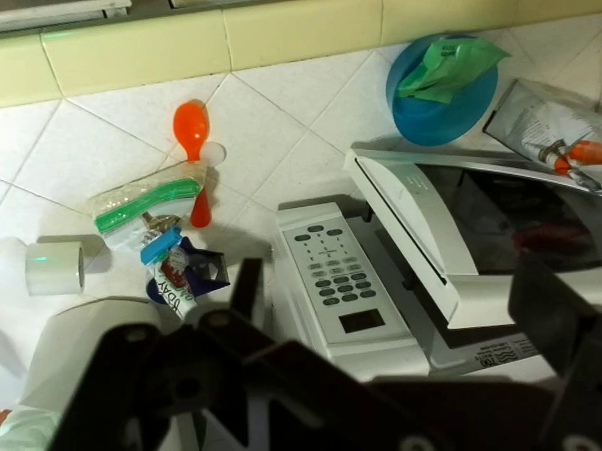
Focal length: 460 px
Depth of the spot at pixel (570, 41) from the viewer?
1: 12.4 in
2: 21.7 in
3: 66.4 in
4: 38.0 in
2
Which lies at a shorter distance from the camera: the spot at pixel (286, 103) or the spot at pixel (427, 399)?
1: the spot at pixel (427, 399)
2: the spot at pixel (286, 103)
1
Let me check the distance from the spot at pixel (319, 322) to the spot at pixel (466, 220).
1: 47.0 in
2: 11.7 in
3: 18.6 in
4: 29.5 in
2
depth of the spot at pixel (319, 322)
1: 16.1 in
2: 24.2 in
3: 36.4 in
1
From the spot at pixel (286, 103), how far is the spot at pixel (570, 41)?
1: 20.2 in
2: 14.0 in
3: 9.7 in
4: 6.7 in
2
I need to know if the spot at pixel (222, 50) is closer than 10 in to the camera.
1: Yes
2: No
2
